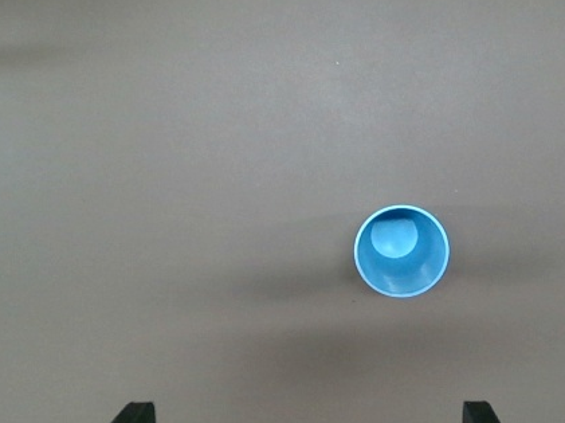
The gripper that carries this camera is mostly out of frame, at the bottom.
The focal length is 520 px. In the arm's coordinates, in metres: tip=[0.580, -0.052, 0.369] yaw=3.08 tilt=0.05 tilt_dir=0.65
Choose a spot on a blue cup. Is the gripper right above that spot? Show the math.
Blue cup: at (400, 245)
Spot straight below the gripper: (347, 234)
Offset right in the picture ≈ 0.055 m
Offset up in the picture ≈ -0.012 m
Picture right, in the arm's axes = (cos(yaw), sin(yaw)) = (cos(3.08), sin(3.08)) = (-0.998, 0.062)
Picture up, in the arm's axes = (-sin(yaw), cos(yaw)) = (-0.062, -0.998)
Move = offset right × picture right + offset up × picture up = 0.055 × (-0.998, 0.062) + (-0.012) × (-0.062, -0.998) = (-0.054, 0.015) m
Target = tip + move = (0.580, -0.052) + (-0.054, 0.015) = (0.526, -0.037) m
Length of the move = √((-0.054)² + 0.015²) = 0.056 m
Lined up (within 0.02 m)? 0.056 ≥ 0.02, so no
